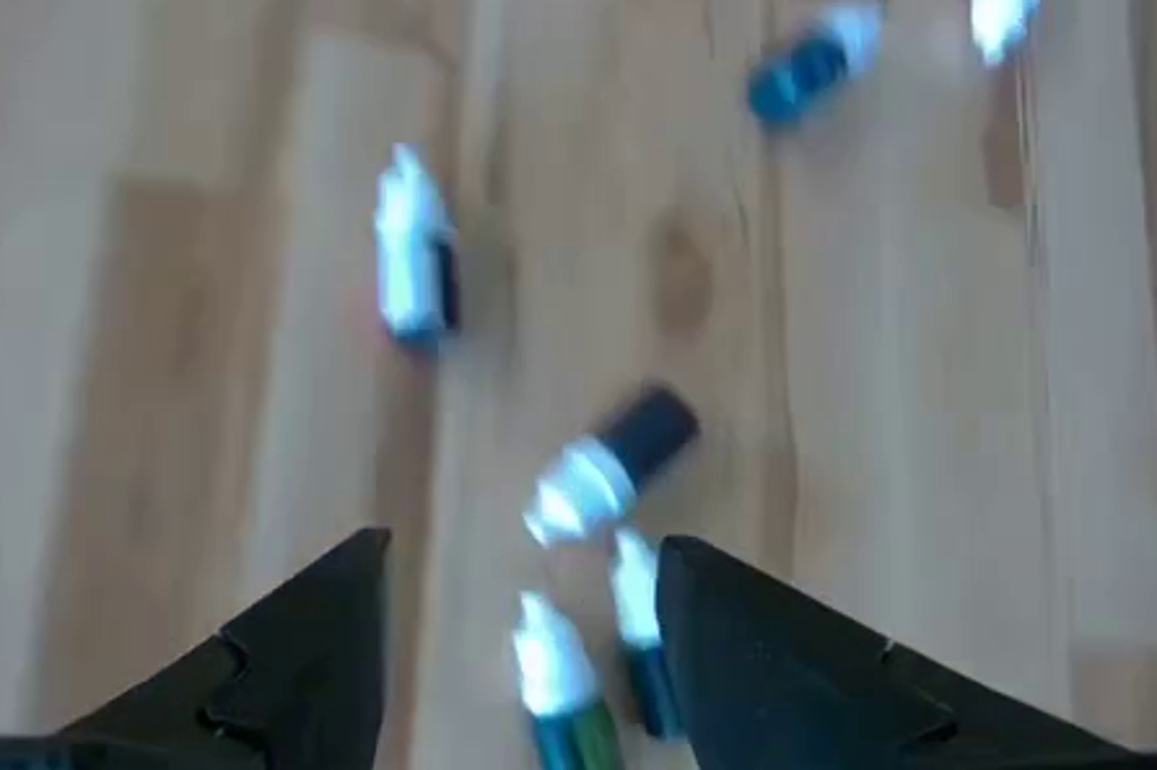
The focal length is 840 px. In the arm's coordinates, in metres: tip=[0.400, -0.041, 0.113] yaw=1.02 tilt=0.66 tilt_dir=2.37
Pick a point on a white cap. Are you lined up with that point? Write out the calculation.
White cap: pixel (634, 569)
Going straight down, the gripper lands at: (438, 628)
Error right in the image: about 0.048 m
Error up in the image: about 0.015 m
Image right, in the arm's axes = (cos(yaw), sin(yaw)) = (cos(1.02), sin(1.02)) = (0.523, 0.852)
Image up, in the arm's axes = (-sin(yaw), cos(yaw)) = (-0.852, 0.523)
Move = error right * image right + error up * image up = 0.048 * (0.523, 0.852) + 0.015 * (-0.852, 0.523) = (0.012, 0.049) m
New position = tip + move = (0.400, -0.041) + (0.012, 0.049) = (0.412, 0.008) m
Distance to move = sqrt(0.012^2 + 0.049^2) = 0.050 m
Lined up (within 0.02 m)? 0.050 >= 0.02, so no
